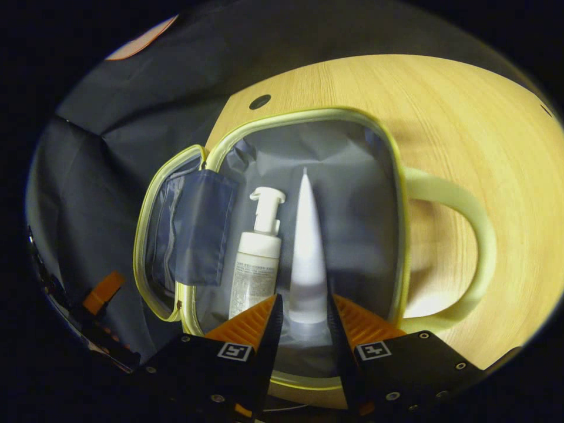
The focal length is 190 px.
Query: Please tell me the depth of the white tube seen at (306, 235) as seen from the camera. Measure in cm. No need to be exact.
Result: around 15 cm
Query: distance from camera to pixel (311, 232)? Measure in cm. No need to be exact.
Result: around 15 cm
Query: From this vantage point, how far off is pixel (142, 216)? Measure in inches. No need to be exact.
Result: around 11 in
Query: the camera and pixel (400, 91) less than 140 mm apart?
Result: no
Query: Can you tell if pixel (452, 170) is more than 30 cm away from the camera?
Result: no
